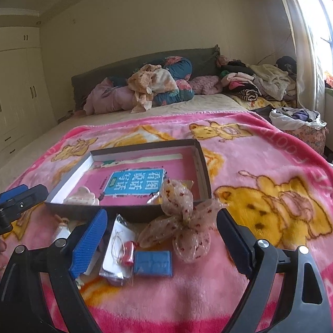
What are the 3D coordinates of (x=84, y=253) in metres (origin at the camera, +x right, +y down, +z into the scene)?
(-0.046, 0.049, 0.072)

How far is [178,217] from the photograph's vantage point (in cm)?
18.6

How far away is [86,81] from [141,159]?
2217 millimetres

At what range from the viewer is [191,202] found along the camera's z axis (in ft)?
0.61

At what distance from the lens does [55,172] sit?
16.89 inches

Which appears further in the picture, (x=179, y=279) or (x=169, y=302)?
(x=179, y=279)

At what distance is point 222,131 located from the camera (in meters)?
0.52

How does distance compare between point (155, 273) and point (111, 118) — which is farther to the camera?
point (111, 118)

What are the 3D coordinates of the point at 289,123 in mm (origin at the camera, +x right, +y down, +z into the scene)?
(968, -339, 939)

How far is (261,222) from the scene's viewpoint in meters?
0.19

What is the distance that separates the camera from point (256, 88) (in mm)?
1270

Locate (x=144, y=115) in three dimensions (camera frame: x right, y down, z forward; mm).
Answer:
(-133, -317, 959)

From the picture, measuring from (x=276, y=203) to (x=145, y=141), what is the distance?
1.395 ft

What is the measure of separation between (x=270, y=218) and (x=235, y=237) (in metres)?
0.16

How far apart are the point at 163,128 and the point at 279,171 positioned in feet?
1.48

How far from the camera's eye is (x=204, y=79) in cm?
151.0

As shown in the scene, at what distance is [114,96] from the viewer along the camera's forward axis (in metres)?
1.24

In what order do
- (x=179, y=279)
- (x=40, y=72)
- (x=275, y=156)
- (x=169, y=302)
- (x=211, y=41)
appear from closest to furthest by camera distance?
(x=169, y=302) < (x=179, y=279) < (x=275, y=156) < (x=211, y=41) < (x=40, y=72)

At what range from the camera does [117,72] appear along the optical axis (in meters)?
1.82

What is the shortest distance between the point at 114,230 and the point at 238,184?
8.69 inches

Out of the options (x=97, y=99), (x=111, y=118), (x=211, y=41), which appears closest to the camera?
(x=111, y=118)

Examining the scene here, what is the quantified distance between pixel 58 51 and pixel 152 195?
3.10 metres

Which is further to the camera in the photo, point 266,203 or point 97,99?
point 97,99
